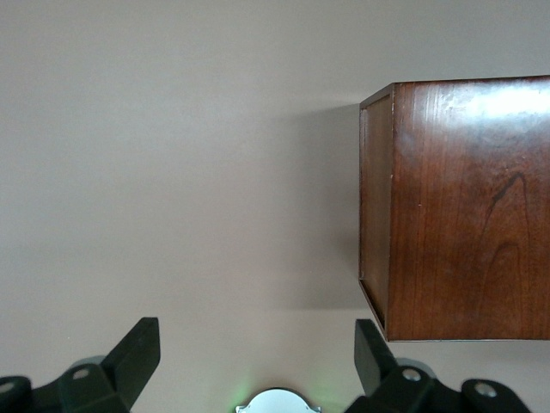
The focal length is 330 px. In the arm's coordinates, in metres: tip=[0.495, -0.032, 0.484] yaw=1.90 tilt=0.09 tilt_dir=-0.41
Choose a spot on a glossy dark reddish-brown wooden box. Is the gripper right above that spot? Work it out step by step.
Glossy dark reddish-brown wooden box: at (455, 237)
Spot straight below the gripper: (287, 203)
Error right in the image ≈ 0.225 m
Error up in the image ≈ -0.018 m
Image right, in the arm's axes = (cos(yaw), sin(yaw)) = (cos(1.90), sin(1.90)) = (-0.323, 0.946)
Image up, in the arm's axes = (-sin(yaw), cos(yaw)) = (-0.946, -0.323)
Move = error right * image right + error up * image up = 0.225 * (-0.323, 0.946) + (-0.018) * (-0.946, -0.323) = (-0.056, 0.219) m
Goal = tip + move = (0.495, -0.032) + (-0.056, 0.219) = (0.439, 0.187) m
Distance to move = sqrt((-0.056)^2 + 0.219^2) = 0.226 m
Lined up (within 0.02 m)? 0.226 >= 0.02, so no
